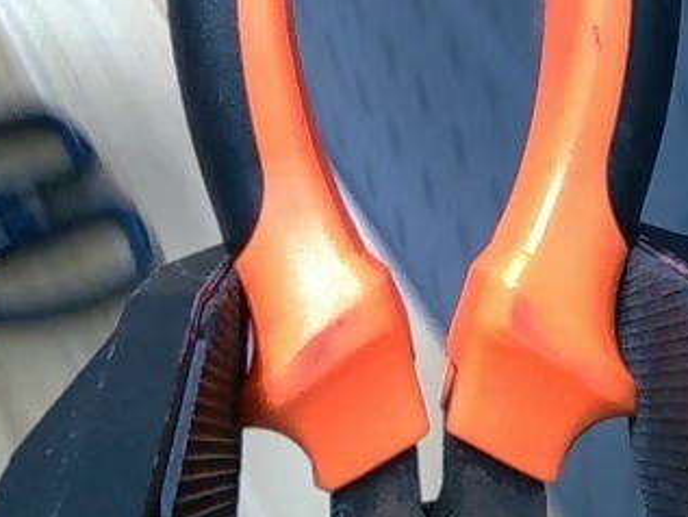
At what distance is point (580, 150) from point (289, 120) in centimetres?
3.1

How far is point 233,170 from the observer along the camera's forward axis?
8.8cm

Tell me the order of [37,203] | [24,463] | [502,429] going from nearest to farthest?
[24,463] → [502,429] → [37,203]

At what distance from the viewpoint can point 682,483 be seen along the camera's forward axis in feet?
0.265

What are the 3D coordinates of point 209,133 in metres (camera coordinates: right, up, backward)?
(-0.014, 0.013, -0.088)

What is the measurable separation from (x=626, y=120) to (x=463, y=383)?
32 millimetres

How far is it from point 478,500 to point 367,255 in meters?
0.028

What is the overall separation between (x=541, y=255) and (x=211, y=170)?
3.5 cm

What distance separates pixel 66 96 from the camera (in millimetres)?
325

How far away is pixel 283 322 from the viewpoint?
0.284ft

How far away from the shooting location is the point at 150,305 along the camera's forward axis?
83mm

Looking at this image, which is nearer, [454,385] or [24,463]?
[24,463]

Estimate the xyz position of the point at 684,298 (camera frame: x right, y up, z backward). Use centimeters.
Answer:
(3.2, -0.4, -8.0)

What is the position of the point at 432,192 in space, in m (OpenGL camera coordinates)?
(0.035, 0.026, -0.325)

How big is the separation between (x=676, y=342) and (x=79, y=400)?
5.5 cm

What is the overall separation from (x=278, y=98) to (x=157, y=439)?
0.038 metres

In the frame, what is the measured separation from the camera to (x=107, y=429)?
6.8 centimetres

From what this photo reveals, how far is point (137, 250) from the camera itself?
0.292 meters

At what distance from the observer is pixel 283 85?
0.088 m

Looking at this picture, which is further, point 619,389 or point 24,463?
point 619,389

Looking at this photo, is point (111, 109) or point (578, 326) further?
point (111, 109)

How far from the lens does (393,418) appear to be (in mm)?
87

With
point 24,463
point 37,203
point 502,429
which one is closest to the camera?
point 24,463
